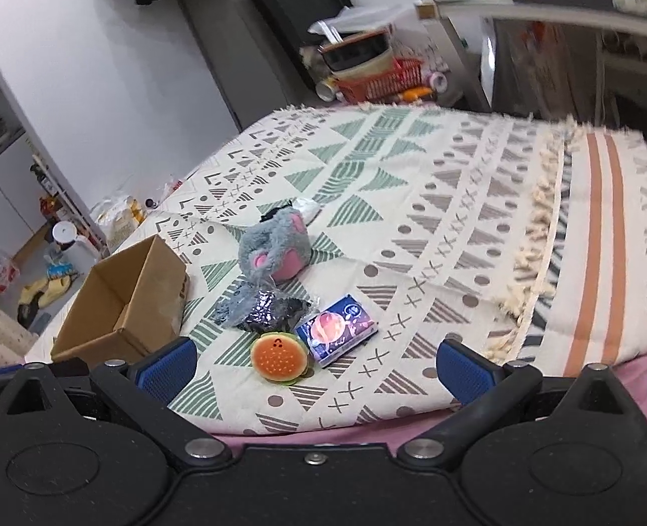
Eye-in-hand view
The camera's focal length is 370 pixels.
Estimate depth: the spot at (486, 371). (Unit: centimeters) about 9.6 cm
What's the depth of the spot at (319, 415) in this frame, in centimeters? about 32.0 cm
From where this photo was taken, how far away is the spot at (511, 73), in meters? about 0.826 m
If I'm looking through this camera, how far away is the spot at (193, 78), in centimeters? about 159.1 cm
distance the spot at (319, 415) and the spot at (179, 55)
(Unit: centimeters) about 176.0 cm
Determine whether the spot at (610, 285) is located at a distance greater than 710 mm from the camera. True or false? false
